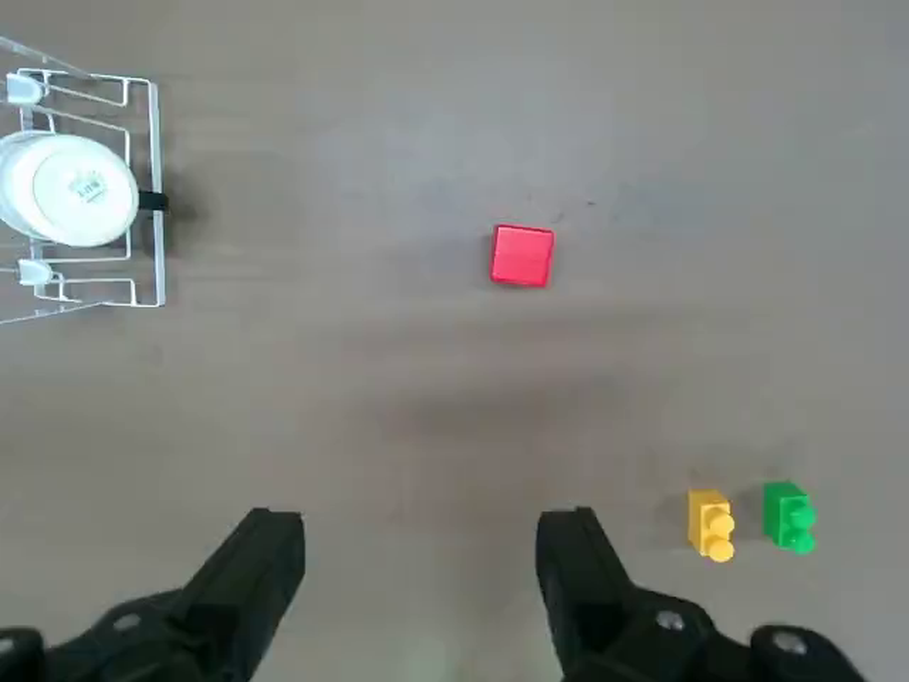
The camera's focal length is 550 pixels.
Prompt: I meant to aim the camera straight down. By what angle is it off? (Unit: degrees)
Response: 11 degrees

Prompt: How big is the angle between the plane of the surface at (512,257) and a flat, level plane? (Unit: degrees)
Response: 15 degrees

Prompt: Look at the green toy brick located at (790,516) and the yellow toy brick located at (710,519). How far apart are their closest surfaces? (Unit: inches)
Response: 1.9 in

